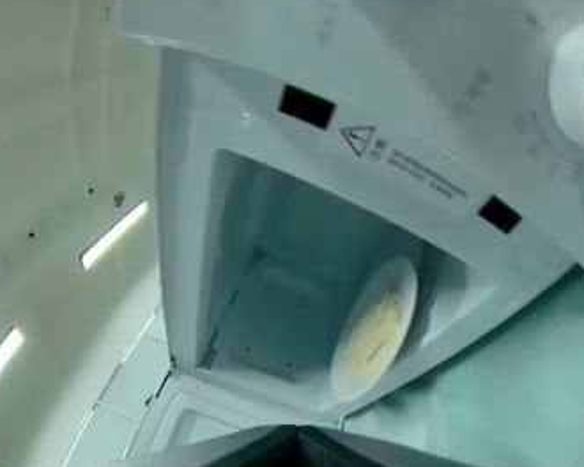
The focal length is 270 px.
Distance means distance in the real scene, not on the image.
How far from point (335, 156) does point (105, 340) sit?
149.97 inches

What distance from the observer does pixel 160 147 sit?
0.128 metres

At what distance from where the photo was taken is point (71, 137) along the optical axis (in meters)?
2.490

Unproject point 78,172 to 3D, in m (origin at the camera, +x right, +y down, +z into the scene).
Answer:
(-2.517, -0.831, 2.758)

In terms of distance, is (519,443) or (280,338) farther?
(280,338)

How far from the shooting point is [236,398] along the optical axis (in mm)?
281

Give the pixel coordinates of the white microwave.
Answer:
(439,85)

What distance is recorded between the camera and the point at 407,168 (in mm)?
109

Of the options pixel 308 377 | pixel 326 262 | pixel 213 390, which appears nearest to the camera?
pixel 213 390

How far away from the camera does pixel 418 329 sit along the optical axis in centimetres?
19.8

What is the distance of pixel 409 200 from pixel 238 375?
0.291m

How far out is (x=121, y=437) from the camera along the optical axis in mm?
2005

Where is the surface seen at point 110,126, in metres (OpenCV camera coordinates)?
(-2.252, -1.430, 3.008)

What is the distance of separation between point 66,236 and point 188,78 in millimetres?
3776

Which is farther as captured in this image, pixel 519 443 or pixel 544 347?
pixel 544 347

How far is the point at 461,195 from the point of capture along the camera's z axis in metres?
0.109

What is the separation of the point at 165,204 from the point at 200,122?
0.055m

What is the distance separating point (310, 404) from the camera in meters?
0.293
